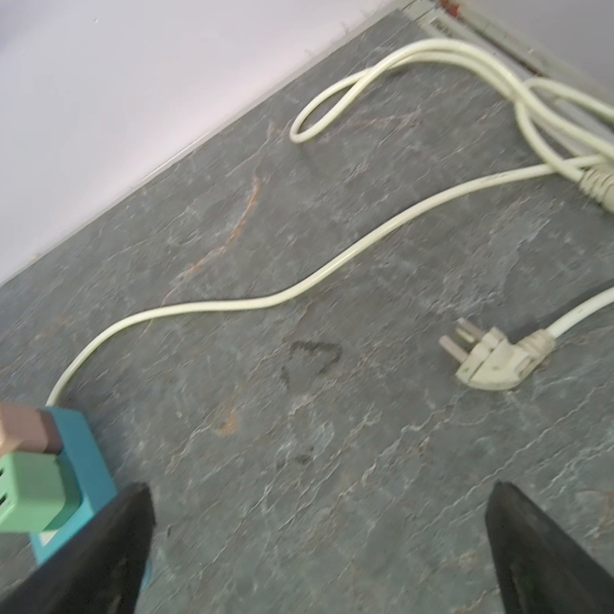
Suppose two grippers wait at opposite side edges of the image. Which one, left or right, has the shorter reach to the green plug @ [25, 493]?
left
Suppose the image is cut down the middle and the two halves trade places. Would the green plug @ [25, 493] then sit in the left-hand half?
no
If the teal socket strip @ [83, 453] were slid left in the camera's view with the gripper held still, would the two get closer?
no
